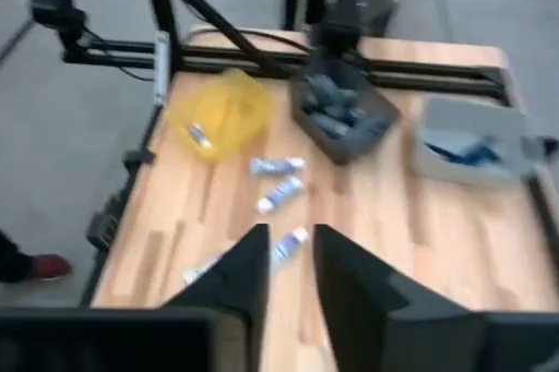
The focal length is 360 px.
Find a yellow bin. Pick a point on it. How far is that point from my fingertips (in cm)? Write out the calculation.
Where the fingertips would meet: at (292, 238), depth ≈ 10.9 cm
Yellow bin: at (219, 115), depth ≈ 76.2 cm
Forward = object depth - fingertip depth = 76.2 - 10.9 = 65.3 cm
Right of the fingertips ≈ -9.2 cm
Down from the fingertips ≈ -15.4 cm
Total distance = sqrt(forward^2 + right^2 + down^2) = sqrt(65.3^2 + (-9.2)^2 + (-15.4)^2) = 67.7 cm
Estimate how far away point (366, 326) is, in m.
0.066
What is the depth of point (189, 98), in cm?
69.5
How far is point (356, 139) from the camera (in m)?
0.640
